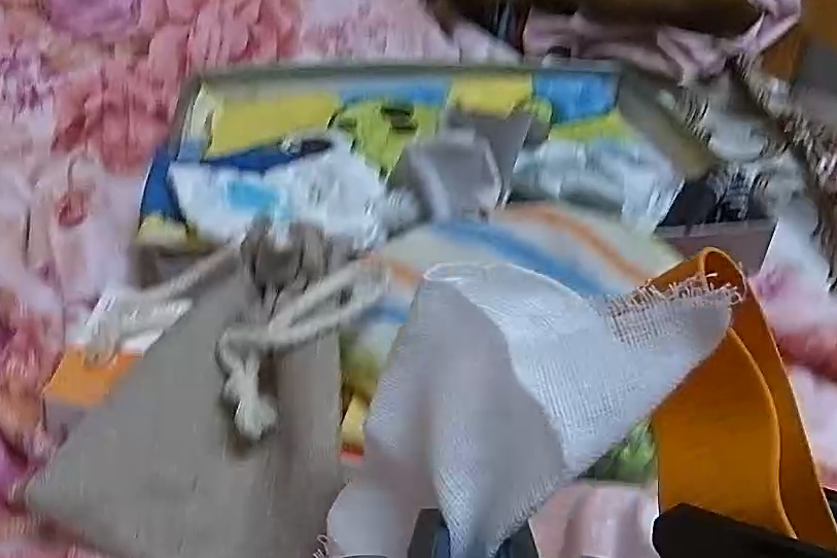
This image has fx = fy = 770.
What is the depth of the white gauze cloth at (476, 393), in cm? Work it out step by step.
Actual size ≈ 4.1 cm
Edges: (400, 333), (579, 475)
Size in the image = √((579 − 400)² + (475 − 333)²) = 228 px
Distance from the camera = focal length × actual size / size in the image = 770 × 4.1 / 228 = 13.8 cm
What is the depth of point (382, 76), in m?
0.569
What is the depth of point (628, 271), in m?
0.310
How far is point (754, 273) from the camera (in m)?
0.455
